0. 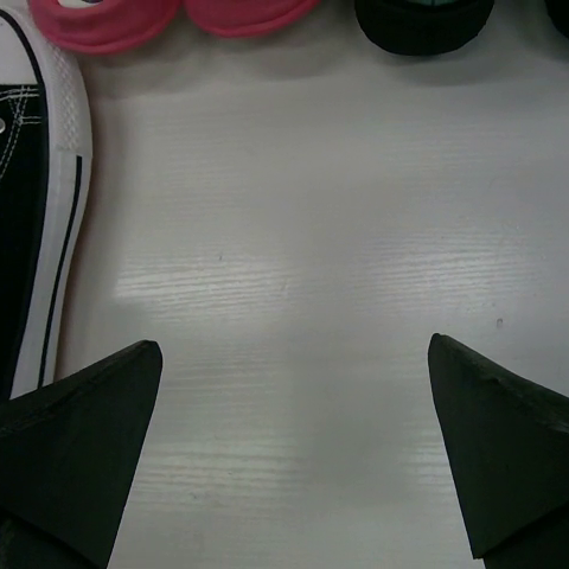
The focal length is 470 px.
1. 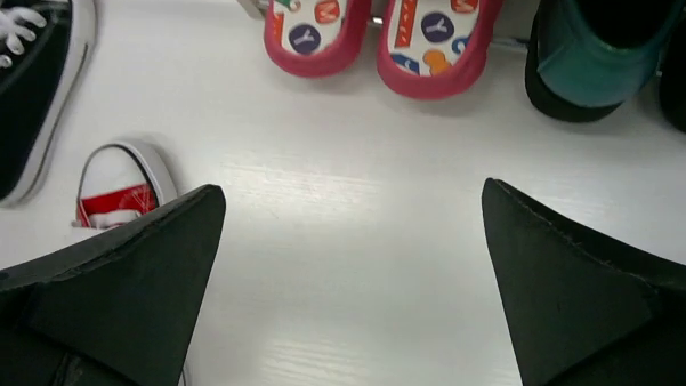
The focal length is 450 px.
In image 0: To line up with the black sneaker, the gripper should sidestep right.
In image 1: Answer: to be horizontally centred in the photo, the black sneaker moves right.
